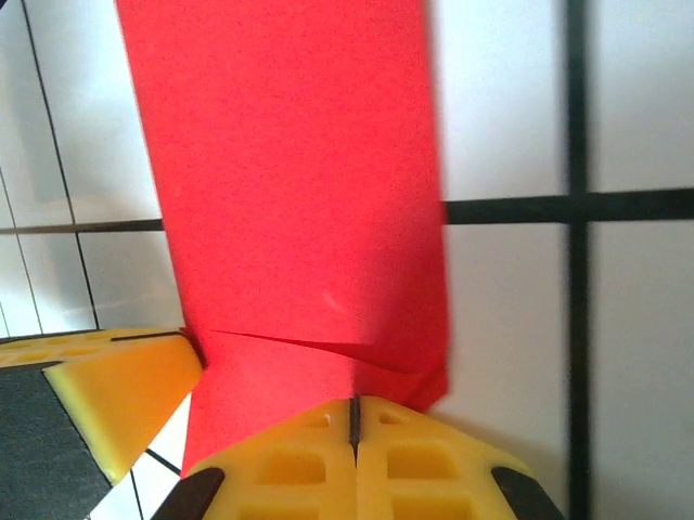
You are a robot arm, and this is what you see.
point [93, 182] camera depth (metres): 0.164
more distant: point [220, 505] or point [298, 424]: point [298, 424]
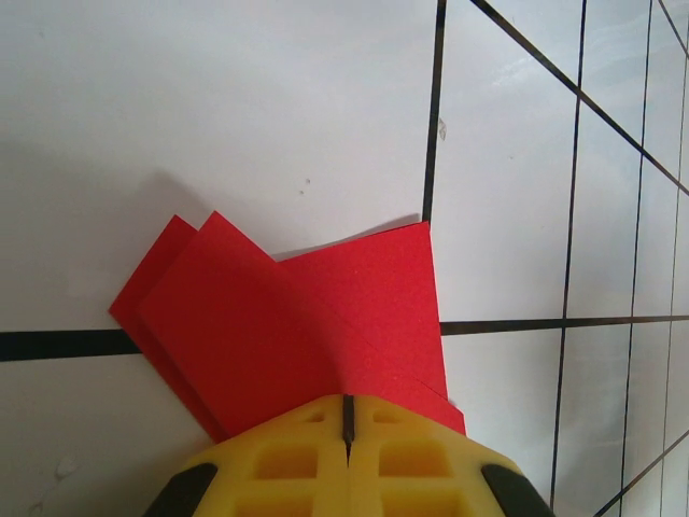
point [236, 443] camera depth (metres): 0.071
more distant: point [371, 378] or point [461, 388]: point [461, 388]
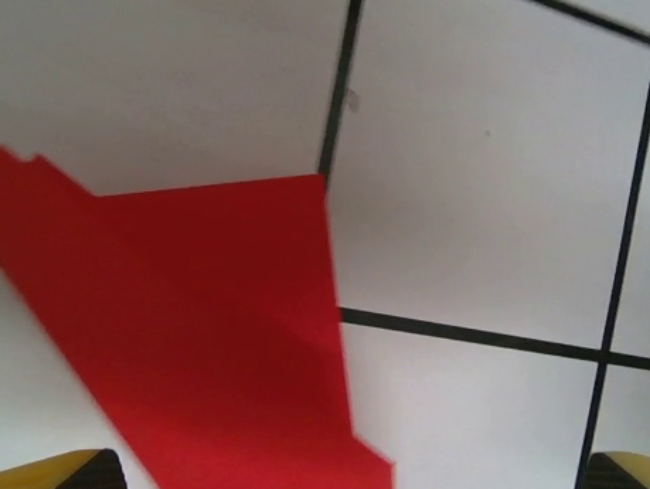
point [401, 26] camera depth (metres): 0.153
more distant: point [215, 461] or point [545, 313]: point [545, 313]
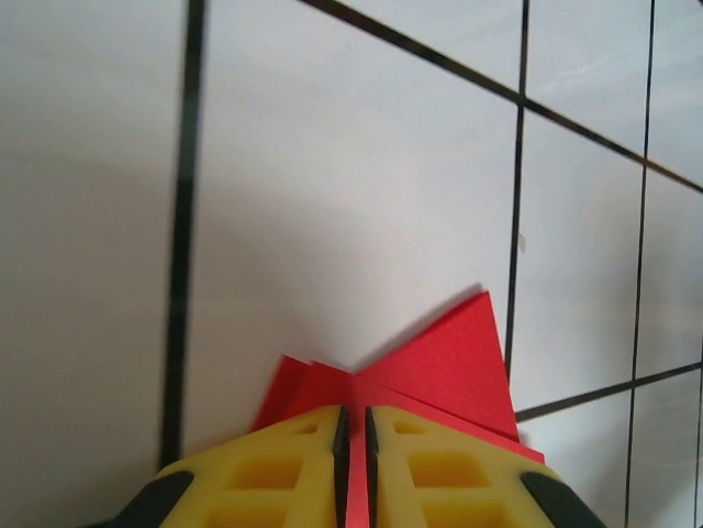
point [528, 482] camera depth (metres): 0.062
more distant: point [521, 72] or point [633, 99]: point [633, 99]
